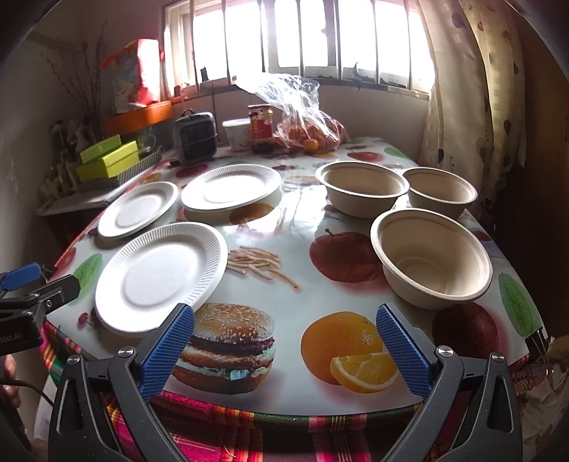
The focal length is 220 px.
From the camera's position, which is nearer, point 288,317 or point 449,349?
point 449,349

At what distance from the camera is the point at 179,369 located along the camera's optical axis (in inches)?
5.36

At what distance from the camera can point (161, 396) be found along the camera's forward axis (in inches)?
4.63

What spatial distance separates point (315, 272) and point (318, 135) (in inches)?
17.13

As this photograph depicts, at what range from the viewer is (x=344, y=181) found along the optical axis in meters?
0.324

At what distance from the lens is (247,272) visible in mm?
219

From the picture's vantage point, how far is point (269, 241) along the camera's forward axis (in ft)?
0.841

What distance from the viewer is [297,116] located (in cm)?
52.8

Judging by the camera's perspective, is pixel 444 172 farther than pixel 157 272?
Yes

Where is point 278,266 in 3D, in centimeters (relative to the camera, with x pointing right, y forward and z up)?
(-0.6, 22.4, -2.5)

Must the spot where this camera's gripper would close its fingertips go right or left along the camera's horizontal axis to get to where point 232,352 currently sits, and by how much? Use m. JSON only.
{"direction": "left", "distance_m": 0.041}

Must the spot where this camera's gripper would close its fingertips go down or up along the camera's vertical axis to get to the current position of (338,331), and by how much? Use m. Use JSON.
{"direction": "down", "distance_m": 0.035}

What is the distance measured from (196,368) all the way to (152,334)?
8.5 cm

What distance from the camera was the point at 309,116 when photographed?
0.531 meters

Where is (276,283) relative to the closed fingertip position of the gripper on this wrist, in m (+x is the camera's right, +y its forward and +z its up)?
(-0.008, 0.076, -0.003)

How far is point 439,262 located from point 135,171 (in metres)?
0.772

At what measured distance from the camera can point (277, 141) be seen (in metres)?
0.561

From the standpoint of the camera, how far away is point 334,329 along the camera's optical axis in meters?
0.163

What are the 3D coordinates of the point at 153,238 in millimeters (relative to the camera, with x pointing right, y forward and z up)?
(-181, 265, 5)

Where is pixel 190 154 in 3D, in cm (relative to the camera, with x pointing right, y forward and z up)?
(-24.6, 50.7, 22.9)

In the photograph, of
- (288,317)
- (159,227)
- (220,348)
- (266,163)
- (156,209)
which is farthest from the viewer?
(266,163)

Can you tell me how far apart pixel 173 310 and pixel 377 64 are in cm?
91.1

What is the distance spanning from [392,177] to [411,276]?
163mm

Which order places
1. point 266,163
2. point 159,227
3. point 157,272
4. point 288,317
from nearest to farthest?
1. point 288,317
2. point 157,272
3. point 159,227
4. point 266,163

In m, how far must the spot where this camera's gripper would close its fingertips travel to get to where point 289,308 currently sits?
0.058

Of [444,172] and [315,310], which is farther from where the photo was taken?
[444,172]

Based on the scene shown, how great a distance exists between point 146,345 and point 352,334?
0.145 m
